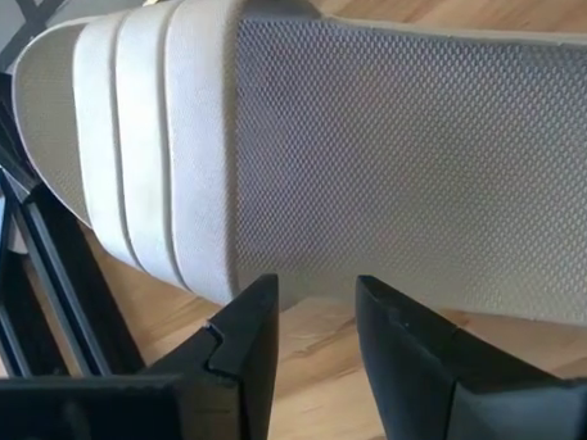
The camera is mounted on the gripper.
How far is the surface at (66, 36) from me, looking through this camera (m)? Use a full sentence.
Measured from the camera, the surface at (66, 36) is 0.158 m away.
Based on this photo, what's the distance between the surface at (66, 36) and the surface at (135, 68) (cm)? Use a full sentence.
The actual distance between the surface at (66, 36) and the surface at (135, 68) is close to 6.3 cm.
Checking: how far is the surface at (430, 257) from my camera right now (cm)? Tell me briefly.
The surface at (430, 257) is at a depth of 12.6 cm.
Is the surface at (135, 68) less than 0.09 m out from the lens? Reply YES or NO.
NO
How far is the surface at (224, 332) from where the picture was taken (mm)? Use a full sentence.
From the lens, the surface at (224, 332) is about 72 mm away.
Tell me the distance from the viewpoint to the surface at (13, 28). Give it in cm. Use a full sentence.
In camera coordinates, the surface at (13, 28) has a depth of 138.3 cm.
